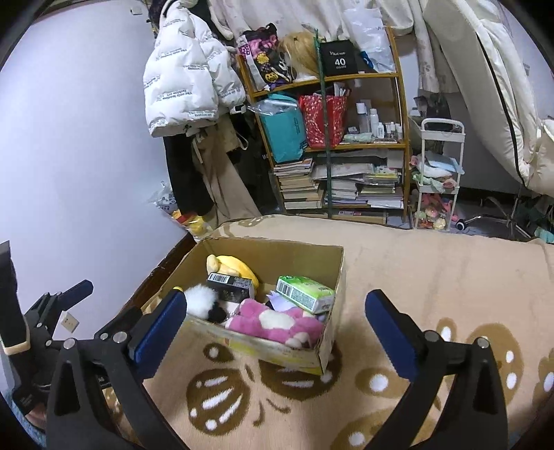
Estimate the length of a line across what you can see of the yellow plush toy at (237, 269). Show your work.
Physical span ≈ 8.1 cm
Edges: (206, 260), (256, 276)
Span in pixels = √((256 − 206)² + (276 − 260)²) = 52 px
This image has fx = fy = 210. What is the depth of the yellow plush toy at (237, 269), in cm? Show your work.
Distance = focal length × physical span / span in pixels = 210 × 8.1 / 52 = 32.7 cm
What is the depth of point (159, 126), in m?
0.601
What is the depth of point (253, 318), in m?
0.238
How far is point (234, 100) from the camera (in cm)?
78.7
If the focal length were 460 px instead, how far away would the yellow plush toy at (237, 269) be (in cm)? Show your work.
Distance = focal length × physical span / span in pixels = 460 × 8.1 / 52 = 71.7 cm
